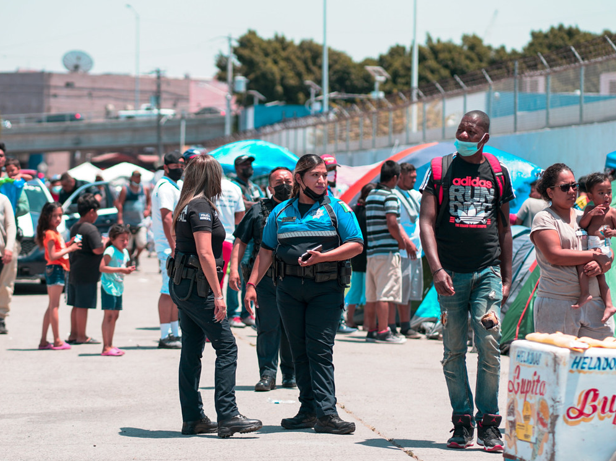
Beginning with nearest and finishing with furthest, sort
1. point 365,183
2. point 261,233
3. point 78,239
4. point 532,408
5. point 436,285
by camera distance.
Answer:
point 532,408 → point 436,285 → point 261,233 → point 78,239 → point 365,183

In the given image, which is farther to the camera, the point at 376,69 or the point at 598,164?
the point at 376,69

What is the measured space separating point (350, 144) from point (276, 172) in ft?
83.1

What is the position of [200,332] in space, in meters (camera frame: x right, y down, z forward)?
(-0.73, 0.69, 7.19)

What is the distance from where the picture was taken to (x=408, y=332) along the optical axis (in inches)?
500

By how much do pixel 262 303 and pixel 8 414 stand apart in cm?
224

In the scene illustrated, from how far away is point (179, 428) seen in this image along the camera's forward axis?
24.3 ft

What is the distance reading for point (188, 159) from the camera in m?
9.74

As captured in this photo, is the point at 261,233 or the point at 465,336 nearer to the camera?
the point at 465,336

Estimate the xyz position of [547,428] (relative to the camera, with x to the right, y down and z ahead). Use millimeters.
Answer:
(1089, 901, 4828)

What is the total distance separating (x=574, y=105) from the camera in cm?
2094

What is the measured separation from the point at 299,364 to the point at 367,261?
4.81 meters

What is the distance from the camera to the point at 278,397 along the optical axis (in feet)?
28.4

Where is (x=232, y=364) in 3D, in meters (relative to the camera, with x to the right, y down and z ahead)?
(-0.51, 0.90, 7.13)

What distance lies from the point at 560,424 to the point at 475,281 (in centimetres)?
180

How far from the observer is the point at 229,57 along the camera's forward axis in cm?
7320

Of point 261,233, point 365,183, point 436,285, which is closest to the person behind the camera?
point 436,285

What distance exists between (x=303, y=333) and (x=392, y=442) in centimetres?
101

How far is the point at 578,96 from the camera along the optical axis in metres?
20.8

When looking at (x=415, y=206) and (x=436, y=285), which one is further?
(x=415, y=206)

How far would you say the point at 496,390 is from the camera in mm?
6654

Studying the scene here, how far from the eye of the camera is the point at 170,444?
6.81 m

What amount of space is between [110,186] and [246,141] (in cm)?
1007
